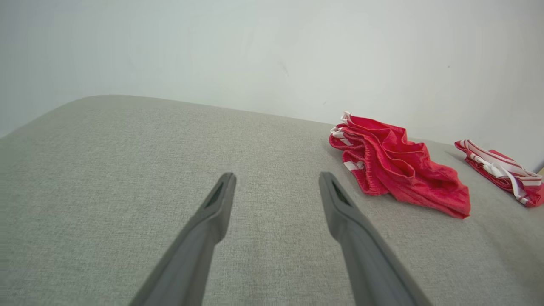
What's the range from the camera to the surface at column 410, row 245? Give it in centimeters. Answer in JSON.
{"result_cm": 22}
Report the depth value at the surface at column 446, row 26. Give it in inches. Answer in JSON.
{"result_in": 23}
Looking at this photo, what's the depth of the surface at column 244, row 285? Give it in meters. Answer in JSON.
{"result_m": 0.16}
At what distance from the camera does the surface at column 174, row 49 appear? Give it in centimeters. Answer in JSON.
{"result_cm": 56}
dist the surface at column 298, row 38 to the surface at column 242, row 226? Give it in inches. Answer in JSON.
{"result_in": 21}
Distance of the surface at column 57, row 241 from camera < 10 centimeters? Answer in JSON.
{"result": false}
